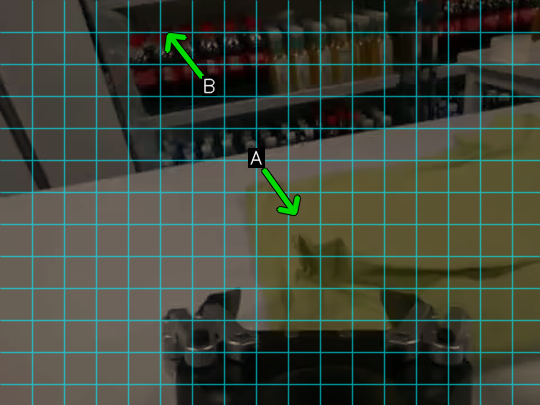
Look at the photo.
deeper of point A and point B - Point B.
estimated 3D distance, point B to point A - 1.026 m.
